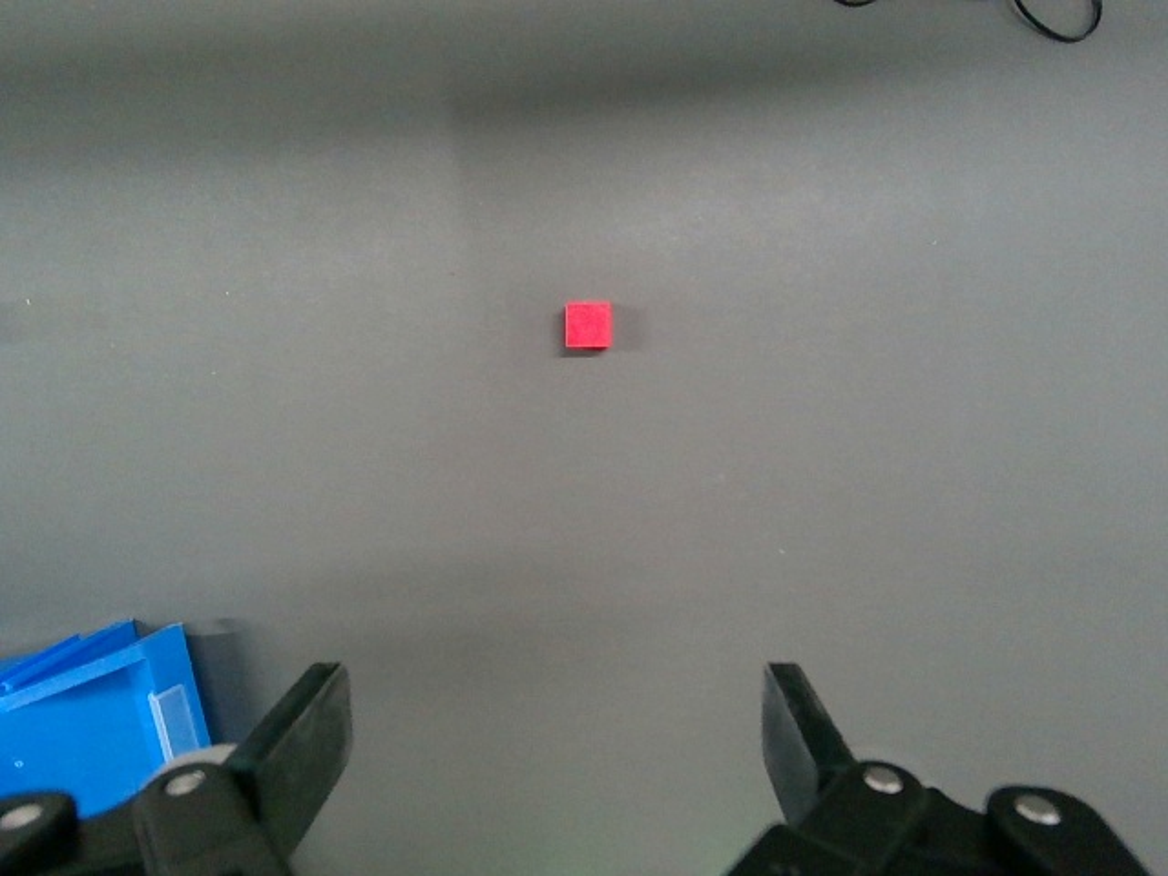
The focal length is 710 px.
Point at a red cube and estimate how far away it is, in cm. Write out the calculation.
Pixel: (586, 323)
Opposite edges: (564, 325), (612, 325)
Size in pixels = 612 - 564 = 48 px
Physical size: about 3.9 cm
Depth = focal length * physical size / size in pixels = 710 * 3.9 / 48 = 57.7 cm
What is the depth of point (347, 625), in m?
0.65
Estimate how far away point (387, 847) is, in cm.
68.3
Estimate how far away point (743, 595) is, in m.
0.63
